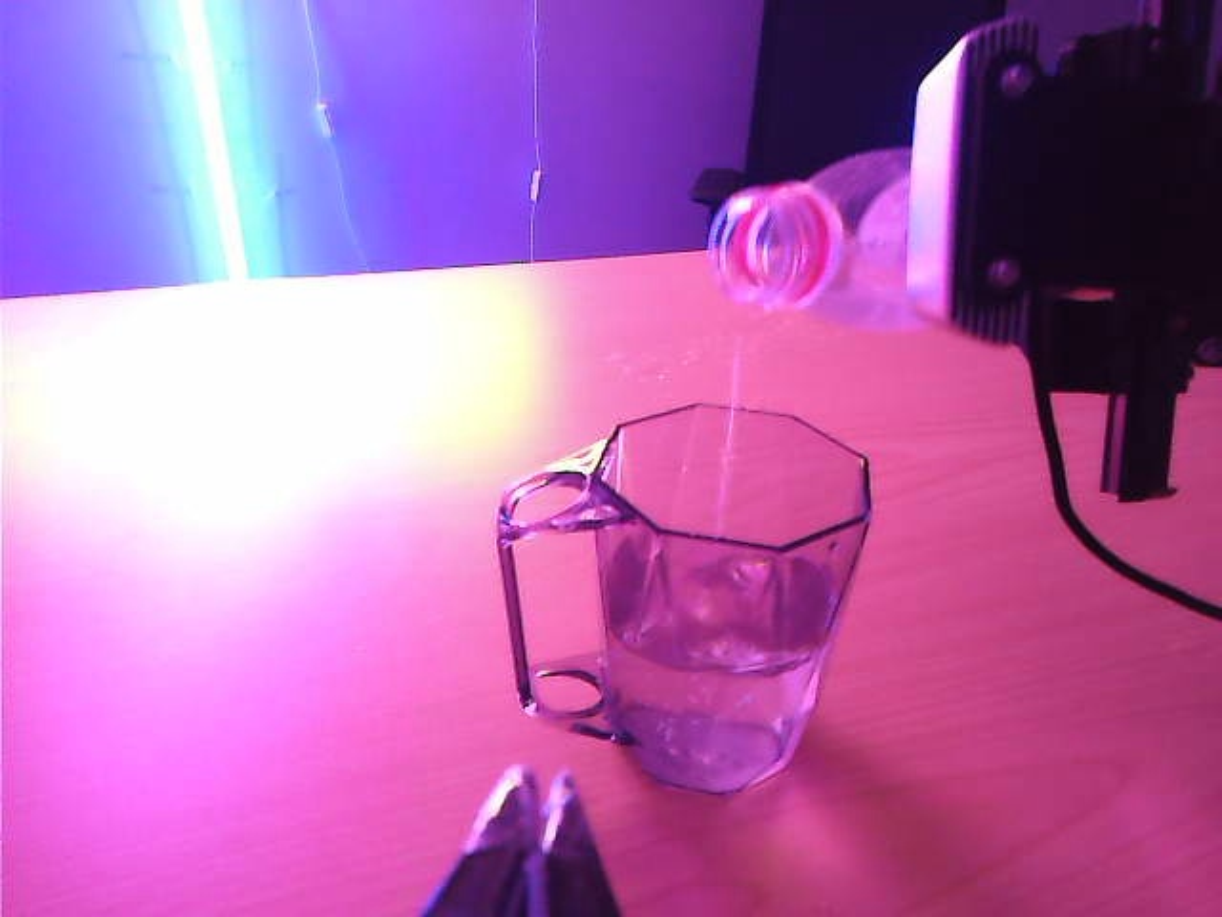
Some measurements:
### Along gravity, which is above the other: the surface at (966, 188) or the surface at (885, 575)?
the surface at (966, 188)

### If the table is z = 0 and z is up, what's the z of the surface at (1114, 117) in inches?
7.8in

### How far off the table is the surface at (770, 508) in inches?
2.9in

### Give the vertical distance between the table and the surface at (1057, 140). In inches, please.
7.6in

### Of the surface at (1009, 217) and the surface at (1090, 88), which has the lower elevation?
the surface at (1009, 217)

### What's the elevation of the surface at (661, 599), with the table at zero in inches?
3.1in

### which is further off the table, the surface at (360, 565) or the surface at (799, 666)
the surface at (799, 666)

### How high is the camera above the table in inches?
8.9in

